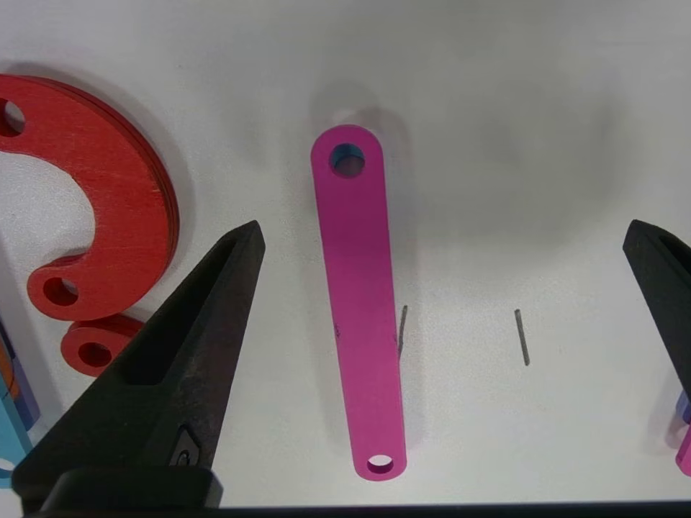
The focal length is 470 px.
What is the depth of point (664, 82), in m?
0.14
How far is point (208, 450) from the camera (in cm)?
8.6
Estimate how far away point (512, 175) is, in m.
0.14
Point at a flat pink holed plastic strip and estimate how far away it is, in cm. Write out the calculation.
Location: (360, 301)
Edges: (330, 307), (395, 298)
Size in the image = √((395 − 330)² + (307 − 298)²) = 66 px
Physical size ≈ 2.0 cm
Depth = focal length × physical size / size in the image = 470 × 2.0 / 66 = 14.2 cm
